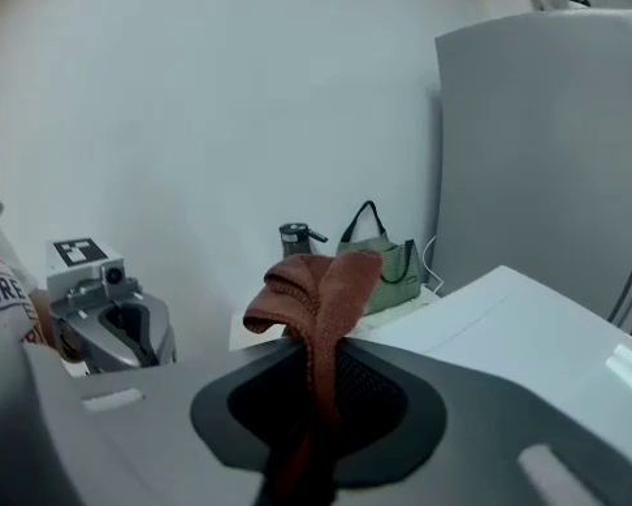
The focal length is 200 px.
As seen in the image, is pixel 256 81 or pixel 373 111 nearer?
pixel 256 81

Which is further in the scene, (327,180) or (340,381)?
(327,180)

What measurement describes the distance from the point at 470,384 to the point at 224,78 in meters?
0.60

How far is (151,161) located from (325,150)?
1.429ft

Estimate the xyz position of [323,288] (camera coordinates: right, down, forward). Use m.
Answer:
(0.004, 0.019, 0.107)

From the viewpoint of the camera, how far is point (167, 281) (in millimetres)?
477

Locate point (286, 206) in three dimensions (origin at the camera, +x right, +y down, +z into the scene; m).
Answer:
(-0.077, -0.121, 0.497)

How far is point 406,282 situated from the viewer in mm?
503

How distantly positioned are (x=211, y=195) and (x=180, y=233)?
0.420 feet

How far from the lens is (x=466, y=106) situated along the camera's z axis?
1.065ft

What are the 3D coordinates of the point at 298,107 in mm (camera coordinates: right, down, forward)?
(-47, -356, 410)

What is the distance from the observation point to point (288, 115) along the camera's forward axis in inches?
16.21

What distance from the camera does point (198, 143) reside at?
385 millimetres

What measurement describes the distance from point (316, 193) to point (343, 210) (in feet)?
0.31

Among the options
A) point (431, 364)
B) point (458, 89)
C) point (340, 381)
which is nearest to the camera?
point (431, 364)

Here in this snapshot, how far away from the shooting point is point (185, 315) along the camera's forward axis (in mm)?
525

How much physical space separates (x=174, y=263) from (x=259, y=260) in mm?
230

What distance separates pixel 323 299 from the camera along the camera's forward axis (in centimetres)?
10.4

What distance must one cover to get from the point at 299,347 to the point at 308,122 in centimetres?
50.2

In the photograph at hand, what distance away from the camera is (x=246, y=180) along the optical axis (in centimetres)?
44.8

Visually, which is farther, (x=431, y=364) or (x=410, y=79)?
(x=410, y=79)

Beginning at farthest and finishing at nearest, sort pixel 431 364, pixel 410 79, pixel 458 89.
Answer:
pixel 410 79 > pixel 458 89 > pixel 431 364

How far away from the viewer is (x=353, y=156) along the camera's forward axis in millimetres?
491
